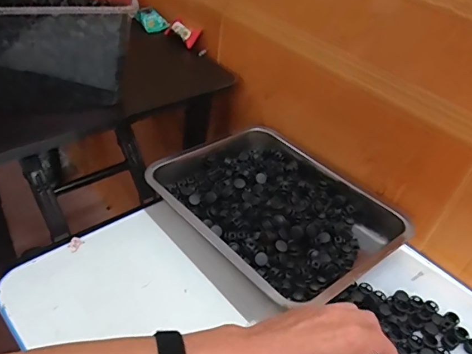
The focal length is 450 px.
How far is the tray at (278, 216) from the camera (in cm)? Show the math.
Edge pixels: (186, 152), (339, 295)
Actual size ≈ 29.3 cm
Apparent size = √((339 − 186)² + (295 − 152)²) = 209 px
Distance from the camera = focal length × actual size ÷ apparent size = 450 × 29.3 ÷ 209 = 63.1 cm
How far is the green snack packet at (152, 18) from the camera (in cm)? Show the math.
Edge pixels: (140, 8), (162, 32)
Actual size ≈ 6.1 cm
Apparent size = √((162 − 140)² + (32 − 8)²) = 33 px
Distance from the camera = focal length × actual size ÷ apparent size = 450 × 6.1 ÷ 33 = 83.2 cm
